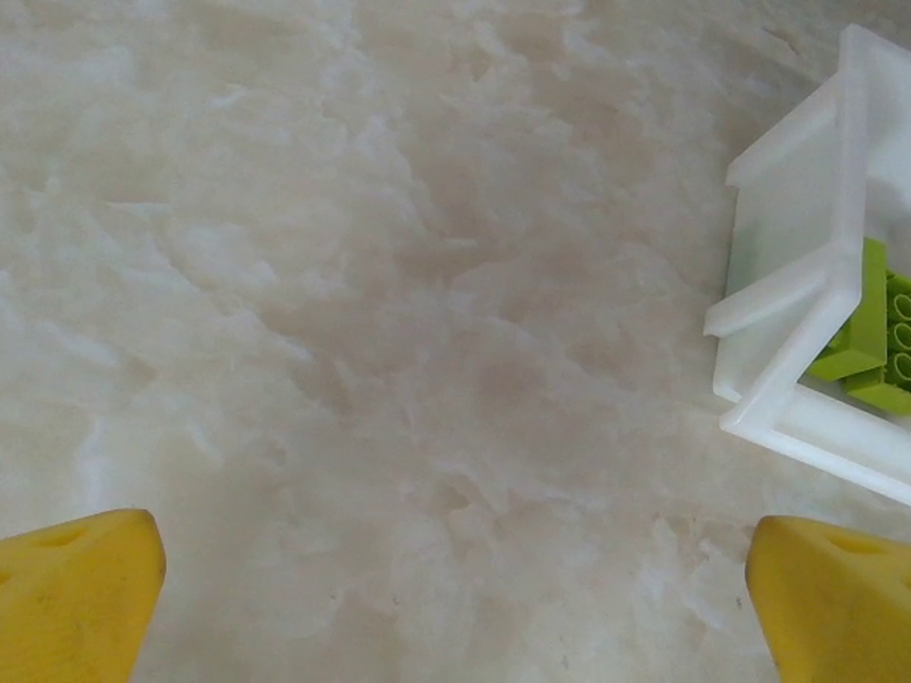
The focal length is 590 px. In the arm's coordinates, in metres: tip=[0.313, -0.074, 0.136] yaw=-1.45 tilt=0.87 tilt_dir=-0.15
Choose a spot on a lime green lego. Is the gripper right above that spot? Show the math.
Lime green lego: at (857, 346)
Where the gripper would land: (346, 552)
Offset right in the image: about 0.209 m
Offset up in the image: about 0.083 m
Image right, in the arm's axes = (cos(yaw), sin(yaw)) = (cos(-1.45), sin(-1.45)) = (0.121, -0.993)
Image up, in the arm's axes = (-sin(yaw), cos(yaw)) = (0.993, 0.121)
Move = offset right * image right + offset up * image up = 0.209 * (0.121, -0.993) + 0.083 * (0.993, 0.121) = (0.108, -0.197) m
New position = tip + move = (0.313, -0.074) + (0.108, -0.197) = (0.421, -0.271) m
Distance to move = sqrt(0.108^2 + (-0.197)^2) = 0.225 m
Lined up (within 0.02 m)? 0.225 >= 0.02, so no
